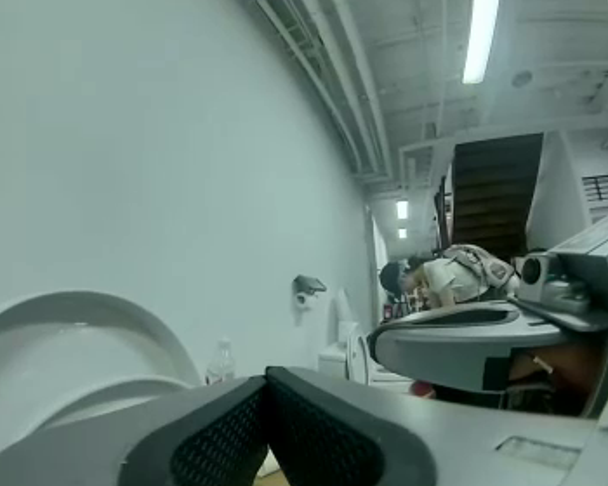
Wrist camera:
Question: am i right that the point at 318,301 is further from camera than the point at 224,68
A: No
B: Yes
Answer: B

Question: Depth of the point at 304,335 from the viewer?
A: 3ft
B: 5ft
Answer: B

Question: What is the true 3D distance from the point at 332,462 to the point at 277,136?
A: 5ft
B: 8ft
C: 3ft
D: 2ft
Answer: A

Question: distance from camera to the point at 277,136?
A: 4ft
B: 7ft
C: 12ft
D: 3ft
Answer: A

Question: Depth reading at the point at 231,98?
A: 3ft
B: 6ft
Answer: A

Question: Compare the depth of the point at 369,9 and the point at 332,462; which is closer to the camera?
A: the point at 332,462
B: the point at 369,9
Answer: A

